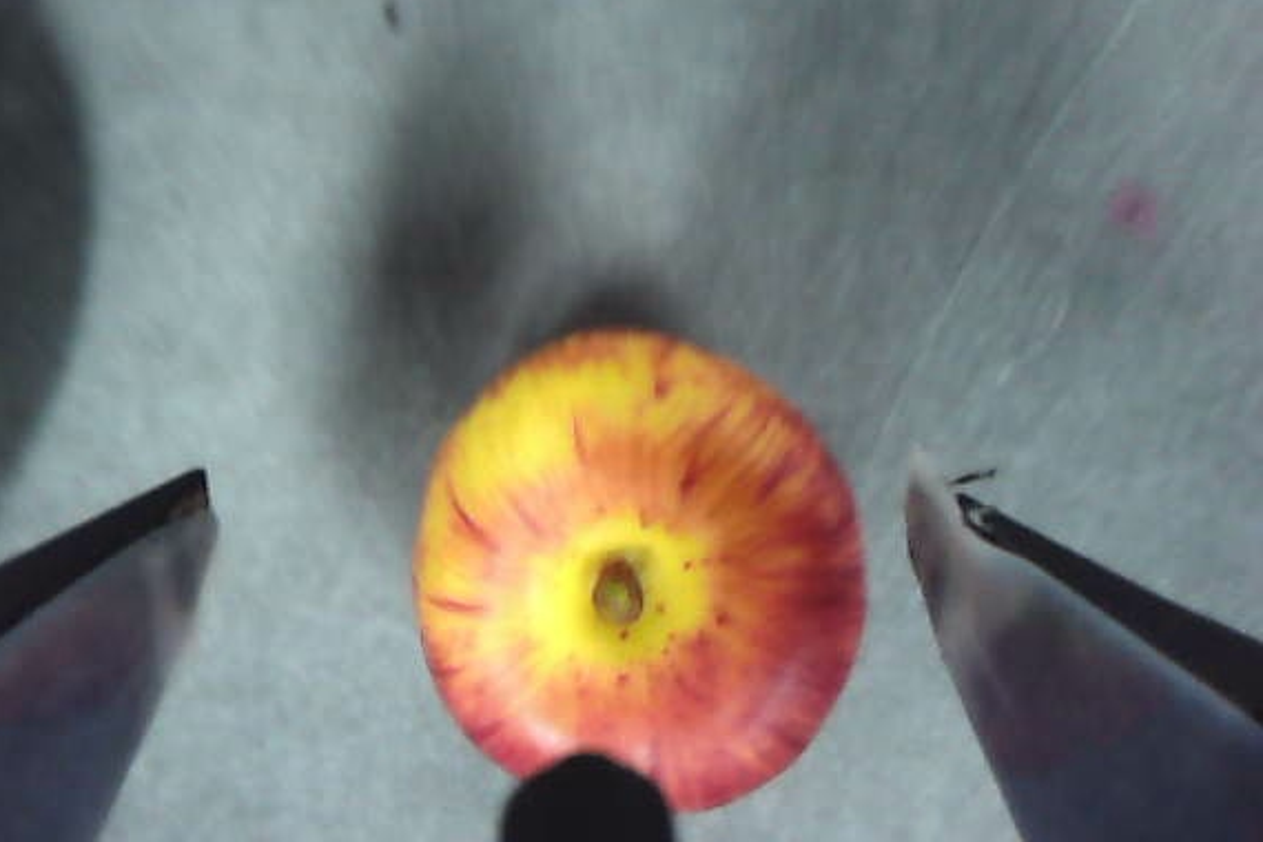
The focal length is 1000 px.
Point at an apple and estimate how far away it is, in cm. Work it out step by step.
Position in the image: (639, 552)
Opposite edges: (422, 520), (863, 612)
Size in the image = √((863 − 422)² + (612 − 520)²) = 450 px
Physical size ≈ 6.5 cm
Depth = focal length × physical size / size in the image = 1000 × 6.5 / 450 = 14.4 cm
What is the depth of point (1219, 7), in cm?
21.5
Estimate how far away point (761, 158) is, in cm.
20.7
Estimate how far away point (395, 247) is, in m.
0.200
